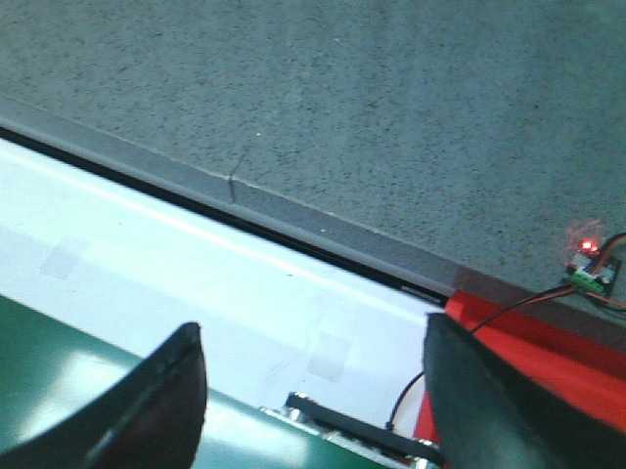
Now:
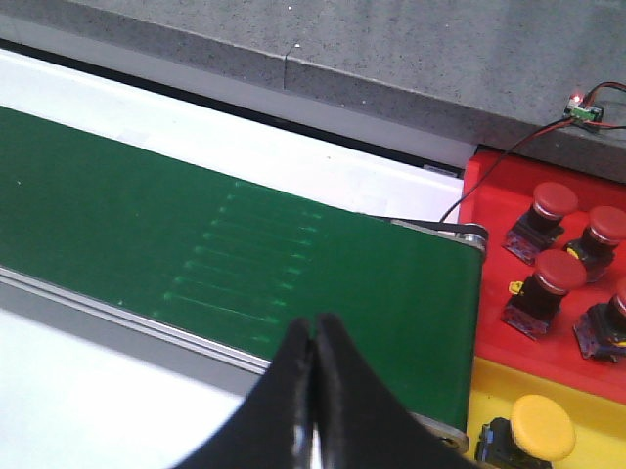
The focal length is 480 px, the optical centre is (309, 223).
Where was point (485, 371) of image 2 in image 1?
out of view
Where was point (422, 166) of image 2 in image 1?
[399, 288]
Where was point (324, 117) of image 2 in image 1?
[284, 229]
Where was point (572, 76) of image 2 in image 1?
[589, 202]
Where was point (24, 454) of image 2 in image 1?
out of view
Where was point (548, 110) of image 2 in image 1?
[546, 265]
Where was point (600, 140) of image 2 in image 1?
[607, 317]
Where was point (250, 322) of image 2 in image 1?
out of view
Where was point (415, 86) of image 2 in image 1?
[380, 224]
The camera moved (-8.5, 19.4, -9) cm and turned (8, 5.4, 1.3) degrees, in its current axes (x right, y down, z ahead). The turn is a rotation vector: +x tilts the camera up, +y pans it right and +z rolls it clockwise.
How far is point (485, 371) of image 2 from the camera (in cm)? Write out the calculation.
Same point in image 1: out of view, so can't triangulate
Depth by eye ~ 36.7 cm
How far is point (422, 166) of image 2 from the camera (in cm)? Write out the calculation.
Same point in image 1: (399, 288)
Lens distortion: small
With the camera's turn undone = (399, 288) rotated by (-8, -5.4, -1.3) degrees = (357, 355)
Parallax in y = 355 - 166 = 189 px
Pixels from centre = 355 - 223 = 132 px
Depth = (focal length * move down - pixels from centre * move ahead) / parallax = (480 * 19.4 - 132 * (-9)) / 189 = (9312 - (-1188)) / 189 = 10500 / 189 = 55.6 cm
